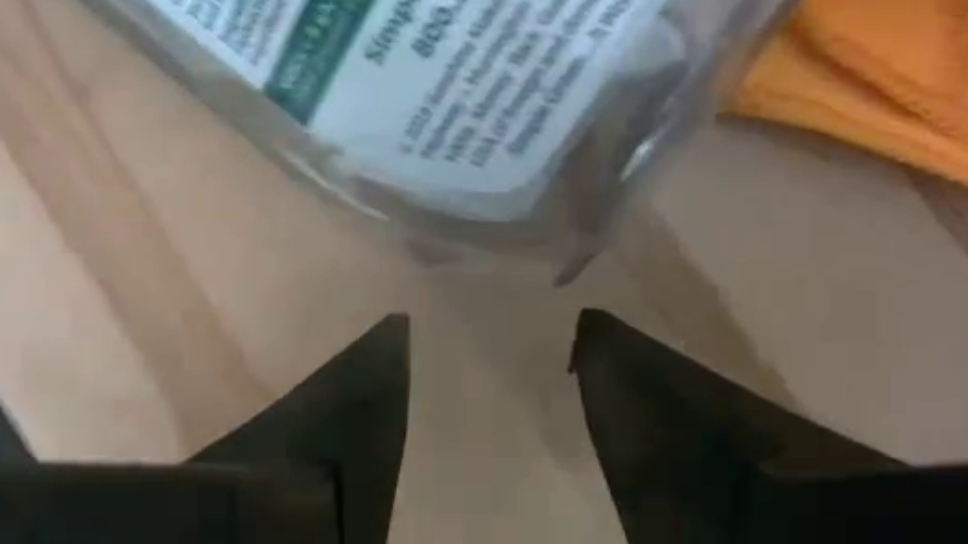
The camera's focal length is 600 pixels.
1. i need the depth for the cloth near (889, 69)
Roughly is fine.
11 cm.
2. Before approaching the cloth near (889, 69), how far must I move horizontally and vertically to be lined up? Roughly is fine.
Right 7 cm and up 5 cm.
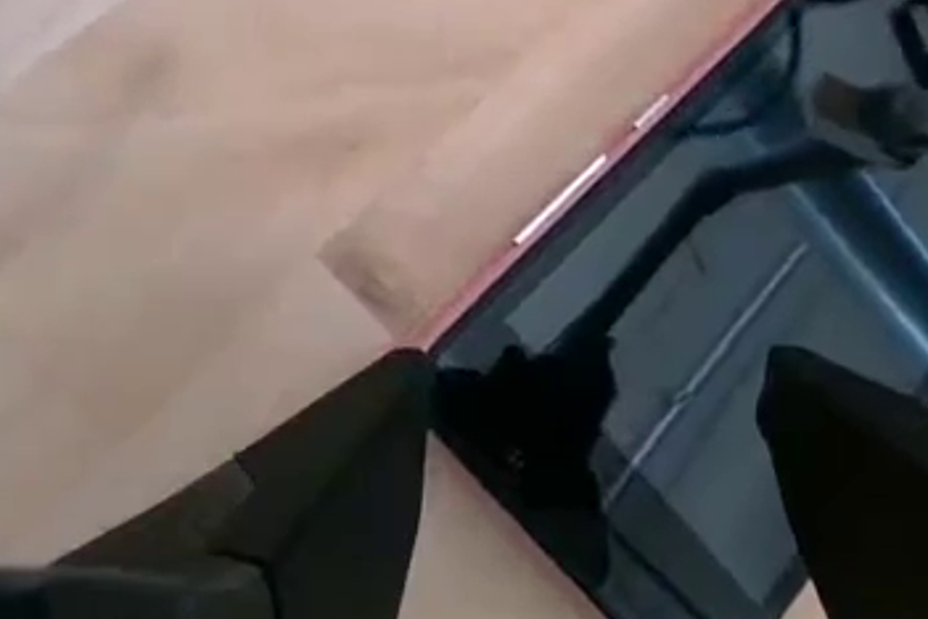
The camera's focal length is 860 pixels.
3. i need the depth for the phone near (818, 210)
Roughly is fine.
15 cm.
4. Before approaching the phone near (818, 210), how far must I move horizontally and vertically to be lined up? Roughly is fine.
Right 4 cm and up 1 cm.
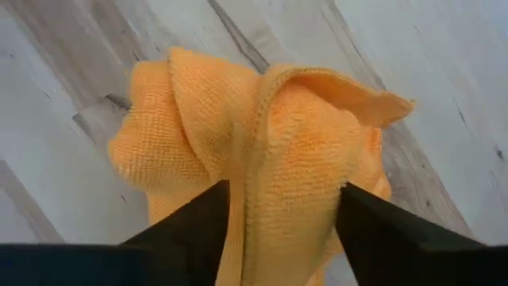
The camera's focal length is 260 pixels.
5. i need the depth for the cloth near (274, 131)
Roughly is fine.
9 cm.
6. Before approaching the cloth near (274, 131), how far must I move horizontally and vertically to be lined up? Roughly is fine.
Left 0 cm and up 3 cm.
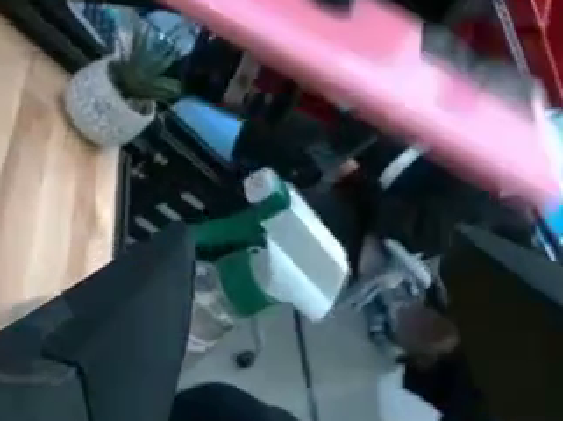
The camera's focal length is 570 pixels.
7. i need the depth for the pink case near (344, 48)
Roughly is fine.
16 cm.
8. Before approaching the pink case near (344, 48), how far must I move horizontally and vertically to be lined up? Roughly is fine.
Right 1 cm and up 3 cm.
